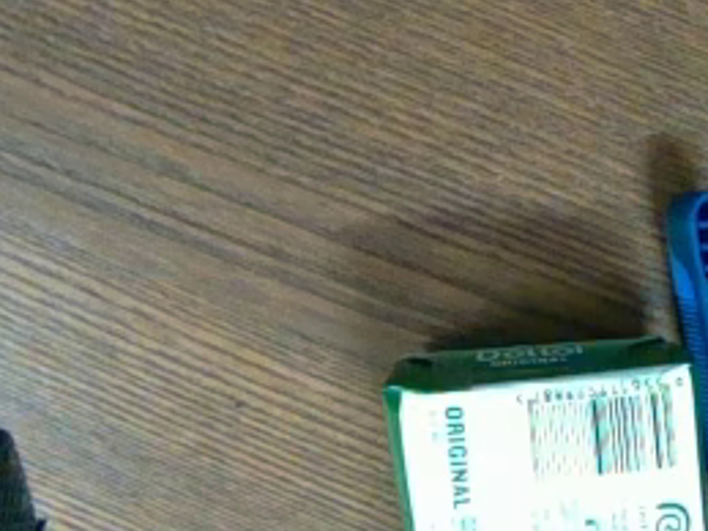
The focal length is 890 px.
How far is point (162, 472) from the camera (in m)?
0.182
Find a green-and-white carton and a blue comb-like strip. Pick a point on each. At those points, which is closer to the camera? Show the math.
Green-and-white carton: pixel (548, 461), depth ≈ 15.4 cm
Blue comb-like strip: pixel (698, 217), depth ≈ 17.5 cm
Compare the depths: 15.4 < 17.5
Closer: green-and-white carton
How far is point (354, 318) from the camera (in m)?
0.182
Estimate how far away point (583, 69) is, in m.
0.181
